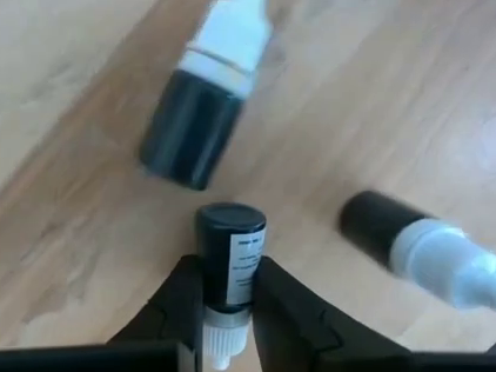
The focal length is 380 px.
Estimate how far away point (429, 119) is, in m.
0.116
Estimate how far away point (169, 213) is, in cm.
11.1
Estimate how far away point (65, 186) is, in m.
0.102
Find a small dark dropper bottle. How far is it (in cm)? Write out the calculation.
Pixel: (210, 82)
Opposite edges: (178, 66), (246, 97)
Size in the image = √((246 − 178)² + (97 − 66)²) = 75 px
Physical size ≈ 1.7 cm
Distance from the camera = focal length × physical size / size in the image = 380 × 1.7 / 75 = 8.6 cm
